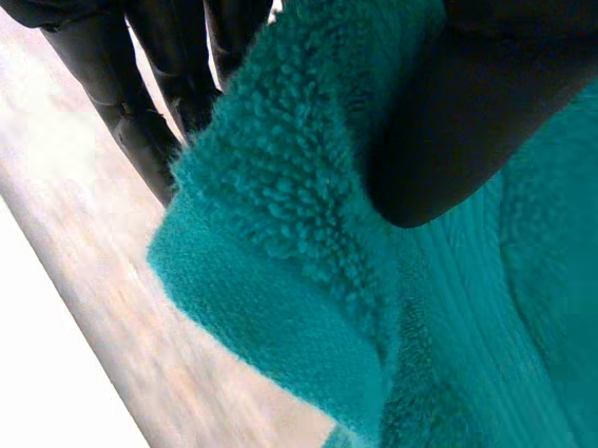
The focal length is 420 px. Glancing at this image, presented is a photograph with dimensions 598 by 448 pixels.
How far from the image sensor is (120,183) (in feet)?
1.978

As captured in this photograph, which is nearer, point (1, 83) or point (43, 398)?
point (43, 398)

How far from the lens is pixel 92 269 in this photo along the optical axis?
58.7cm

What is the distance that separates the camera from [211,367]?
549 mm

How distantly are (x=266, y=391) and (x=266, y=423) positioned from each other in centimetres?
3.9

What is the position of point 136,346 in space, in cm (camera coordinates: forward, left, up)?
(56.5, 22.4, -16.9)

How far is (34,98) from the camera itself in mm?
633

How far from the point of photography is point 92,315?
1.893ft

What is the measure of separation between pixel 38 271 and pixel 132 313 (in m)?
0.150

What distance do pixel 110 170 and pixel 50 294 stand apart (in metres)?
0.195

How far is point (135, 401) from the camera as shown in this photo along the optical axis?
0.553 meters

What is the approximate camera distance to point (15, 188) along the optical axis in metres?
0.616

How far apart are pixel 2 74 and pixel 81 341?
0.434 meters

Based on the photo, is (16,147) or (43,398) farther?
(16,147)

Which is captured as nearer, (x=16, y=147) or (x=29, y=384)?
(x=29, y=384)

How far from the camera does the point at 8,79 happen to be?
64.1 cm

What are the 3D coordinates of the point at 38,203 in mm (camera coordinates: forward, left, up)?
(610, 387, 30)
